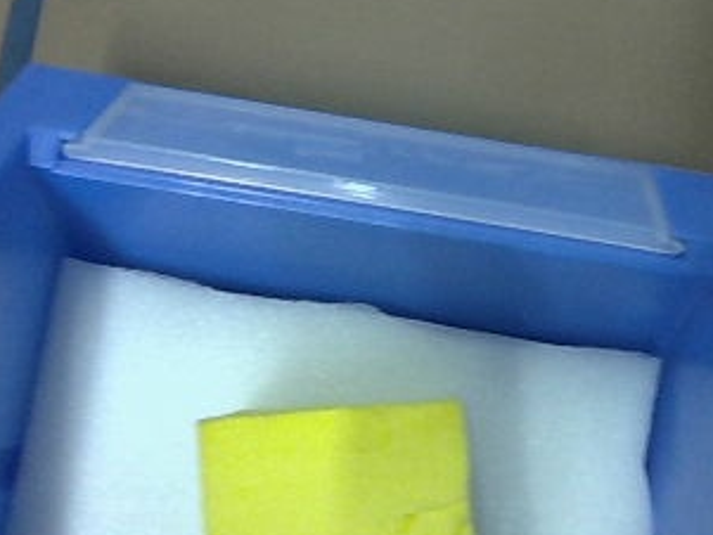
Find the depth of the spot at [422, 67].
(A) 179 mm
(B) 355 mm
B
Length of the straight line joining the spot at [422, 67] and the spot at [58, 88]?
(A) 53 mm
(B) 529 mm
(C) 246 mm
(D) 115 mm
D
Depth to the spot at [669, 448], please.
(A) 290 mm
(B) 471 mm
A
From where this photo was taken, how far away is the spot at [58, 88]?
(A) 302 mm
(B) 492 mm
A
